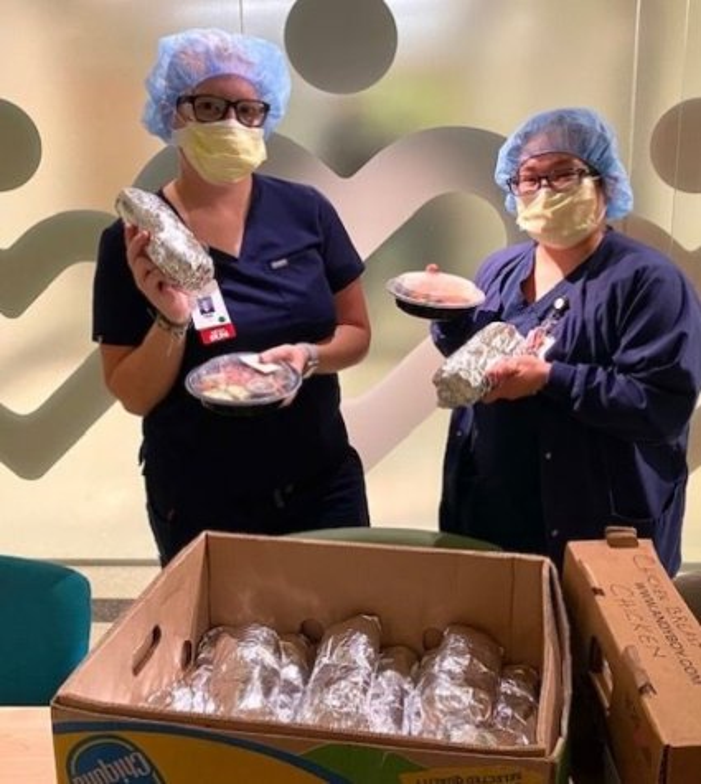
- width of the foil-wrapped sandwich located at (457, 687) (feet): 0.3
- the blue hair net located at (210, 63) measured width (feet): 0.8
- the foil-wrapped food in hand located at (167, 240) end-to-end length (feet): 0.6
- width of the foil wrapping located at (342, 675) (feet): 0.2
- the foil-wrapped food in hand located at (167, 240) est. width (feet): 0.2
